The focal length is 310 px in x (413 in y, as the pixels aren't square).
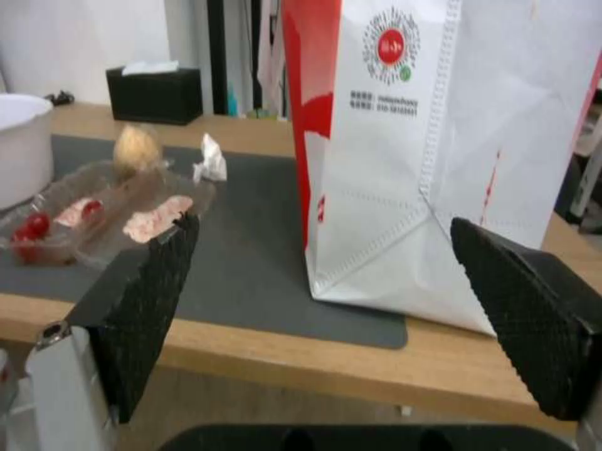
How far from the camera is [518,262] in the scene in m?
0.089

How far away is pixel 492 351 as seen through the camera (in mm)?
302

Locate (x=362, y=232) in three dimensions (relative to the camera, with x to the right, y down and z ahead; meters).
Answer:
(0.058, 0.005, 0.294)

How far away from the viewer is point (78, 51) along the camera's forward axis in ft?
2.963

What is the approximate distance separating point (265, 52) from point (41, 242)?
0.981 feet

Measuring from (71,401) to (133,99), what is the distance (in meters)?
0.870

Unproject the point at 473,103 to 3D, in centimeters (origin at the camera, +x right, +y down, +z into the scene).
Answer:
(13.7, -7.3, 24.4)

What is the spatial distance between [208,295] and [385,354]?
19.1cm

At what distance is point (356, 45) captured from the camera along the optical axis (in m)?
0.256

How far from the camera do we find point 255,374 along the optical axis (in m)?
0.285

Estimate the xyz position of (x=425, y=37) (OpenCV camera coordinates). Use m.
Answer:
(0.097, -0.111, 0.241)

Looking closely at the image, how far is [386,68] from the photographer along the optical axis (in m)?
0.253

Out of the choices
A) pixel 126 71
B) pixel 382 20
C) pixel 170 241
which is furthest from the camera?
pixel 126 71

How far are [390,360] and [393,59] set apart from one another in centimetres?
19.9

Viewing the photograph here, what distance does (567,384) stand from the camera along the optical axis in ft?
0.232

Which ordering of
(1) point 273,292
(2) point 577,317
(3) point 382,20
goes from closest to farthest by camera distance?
(2) point 577,317
(3) point 382,20
(1) point 273,292

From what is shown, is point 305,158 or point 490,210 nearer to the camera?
point 490,210

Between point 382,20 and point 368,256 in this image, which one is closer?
point 382,20

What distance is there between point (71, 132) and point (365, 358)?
793 mm

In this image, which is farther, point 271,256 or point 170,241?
point 271,256

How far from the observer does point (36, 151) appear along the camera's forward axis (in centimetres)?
45.4

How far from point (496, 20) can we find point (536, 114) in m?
0.063

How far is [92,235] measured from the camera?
37.0 centimetres
